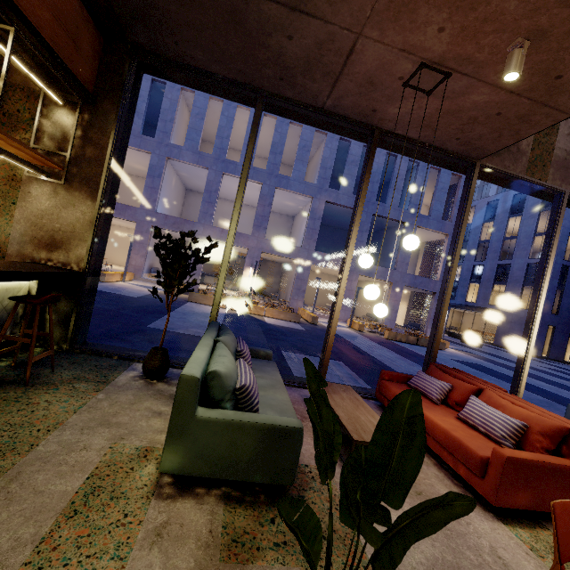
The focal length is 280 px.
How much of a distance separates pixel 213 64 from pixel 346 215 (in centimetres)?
2199

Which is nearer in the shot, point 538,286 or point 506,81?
point 506,81

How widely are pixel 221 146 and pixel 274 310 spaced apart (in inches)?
518

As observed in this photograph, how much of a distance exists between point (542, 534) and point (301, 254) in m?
20.0

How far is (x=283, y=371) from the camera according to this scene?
6.81 metres

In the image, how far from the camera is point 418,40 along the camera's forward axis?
313 centimetres

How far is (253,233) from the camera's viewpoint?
21375 mm

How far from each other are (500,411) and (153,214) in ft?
71.0

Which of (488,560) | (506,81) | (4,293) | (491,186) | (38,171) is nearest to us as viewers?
(488,560)

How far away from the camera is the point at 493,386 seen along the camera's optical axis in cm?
422

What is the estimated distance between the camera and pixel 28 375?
308 centimetres

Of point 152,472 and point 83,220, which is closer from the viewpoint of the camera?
point 152,472

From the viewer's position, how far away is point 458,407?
13.0 ft

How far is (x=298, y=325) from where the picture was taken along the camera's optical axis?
15250mm

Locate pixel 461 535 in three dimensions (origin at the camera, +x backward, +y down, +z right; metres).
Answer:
(-2.31, 2.03, 1.43)

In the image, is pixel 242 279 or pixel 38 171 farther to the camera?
pixel 242 279

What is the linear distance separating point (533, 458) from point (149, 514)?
131 inches

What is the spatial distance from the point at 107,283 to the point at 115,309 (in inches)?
269

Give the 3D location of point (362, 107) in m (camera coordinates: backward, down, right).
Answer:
(-4.43, -2.76, 1.20)

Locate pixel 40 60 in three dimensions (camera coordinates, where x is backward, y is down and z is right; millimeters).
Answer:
(-3312, -2614, -2842)

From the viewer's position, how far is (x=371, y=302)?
1030 inches

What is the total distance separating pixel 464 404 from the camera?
3953 millimetres

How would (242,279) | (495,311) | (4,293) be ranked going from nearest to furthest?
(4,293)
(242,279)
(495,311)
